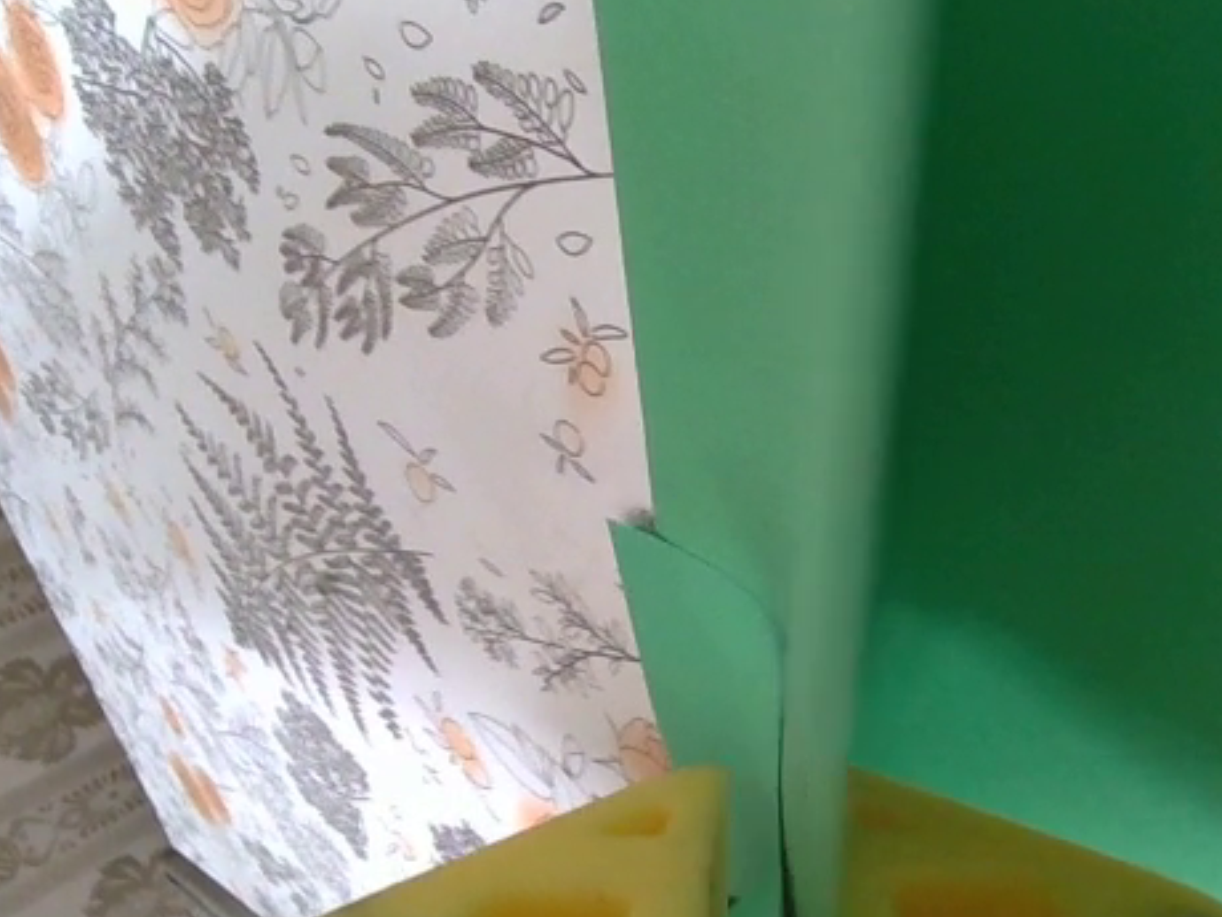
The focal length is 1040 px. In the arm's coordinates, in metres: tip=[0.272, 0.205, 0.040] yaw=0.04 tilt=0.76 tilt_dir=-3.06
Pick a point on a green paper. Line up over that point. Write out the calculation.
Green paper: pixel (707, 641)
Spot straight below the gripper: (916, 676)
Error right in the picture ~ -0.034 m
Error up in the picture ~ -0.015 m, after correcting for the viewing angle (in raw pixels, the point is above the landing spot)
Picture right, in the arm's axes = (cos(yaw), sin(yaw)) = (cos(0.04), sin(0.04)) = (0.999, 0.040)
Picture up, in the arm's axes = (-sin(yaw), cos(yaw)) = (-0.040, 0.999)
Move = error right * picture right + error up * picture up = -0.034 * (0.999, 0.040) + (-0.015) * (-0.040, 0.999) = (-0.033, -0.016) m
Target = tip + move = (0.272, 0.205) + (-0.033, -0.016) = (0.239, 0.189) m
Distance to move = sqrt((-0.033)**2 + (-0.016)**2) = 0.037 m
Already lined up (within 0.02 m)? 0.037 >= 0.02, so no
